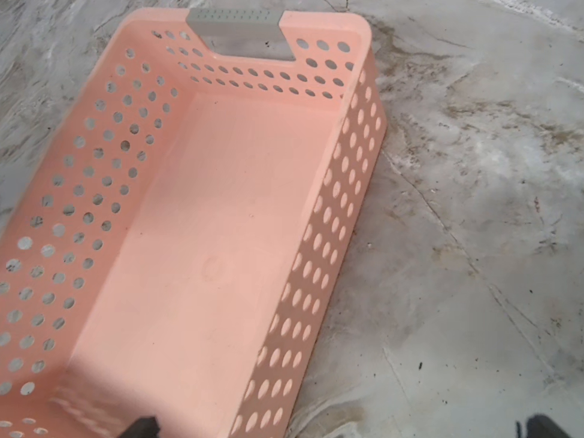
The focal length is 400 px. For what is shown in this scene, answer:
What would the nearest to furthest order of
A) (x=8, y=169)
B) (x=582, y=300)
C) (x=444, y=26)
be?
(x=582, y=300), (x=444, y=26), (x=8, y=169)

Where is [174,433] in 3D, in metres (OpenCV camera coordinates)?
(-0.075, 0.131, 0.280)

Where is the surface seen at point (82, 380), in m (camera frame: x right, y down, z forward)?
(-0.153, 0.112, 0.327)

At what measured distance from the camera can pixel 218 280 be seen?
301 millimetres

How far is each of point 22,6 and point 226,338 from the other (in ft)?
1.839

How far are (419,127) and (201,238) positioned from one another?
17.9 centimetres

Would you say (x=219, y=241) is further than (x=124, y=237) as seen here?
No

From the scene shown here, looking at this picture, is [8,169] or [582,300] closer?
[582,300]

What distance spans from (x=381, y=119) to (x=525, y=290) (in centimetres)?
13.3

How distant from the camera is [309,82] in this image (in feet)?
0.929

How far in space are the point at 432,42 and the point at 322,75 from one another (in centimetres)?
9.4

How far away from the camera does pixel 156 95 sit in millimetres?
347

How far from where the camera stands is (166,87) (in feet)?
1.155

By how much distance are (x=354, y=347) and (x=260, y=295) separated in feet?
0.244

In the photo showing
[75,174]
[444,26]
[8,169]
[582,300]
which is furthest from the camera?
[8,169]

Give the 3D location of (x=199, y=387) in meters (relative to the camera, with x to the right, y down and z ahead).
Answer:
(-0.059, 0.104, 0.282)

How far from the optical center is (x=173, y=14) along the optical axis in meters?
0.293

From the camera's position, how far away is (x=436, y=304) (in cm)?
23.0

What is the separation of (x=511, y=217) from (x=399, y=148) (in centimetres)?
8.6

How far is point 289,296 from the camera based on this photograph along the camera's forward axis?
0.661ft

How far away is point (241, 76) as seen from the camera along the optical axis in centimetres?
31.8

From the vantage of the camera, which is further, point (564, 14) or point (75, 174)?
point (75, 174)

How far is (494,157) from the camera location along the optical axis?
0.241 meters
